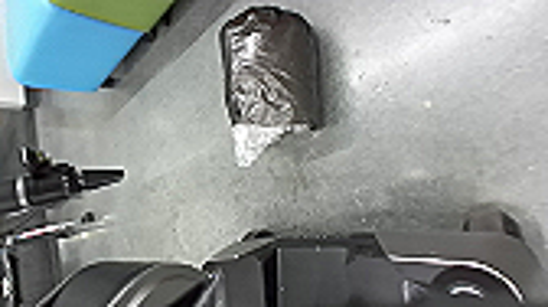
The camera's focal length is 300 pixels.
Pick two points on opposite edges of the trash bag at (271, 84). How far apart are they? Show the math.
True size: about 23.6 cm
Edges: (225, 89), (319, 80)
Apparent size = sqrt((319 - 225)^2 + (89 - 80)^2) = 94 px
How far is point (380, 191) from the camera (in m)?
0.73
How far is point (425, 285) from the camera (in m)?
0.26
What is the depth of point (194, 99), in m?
1.19
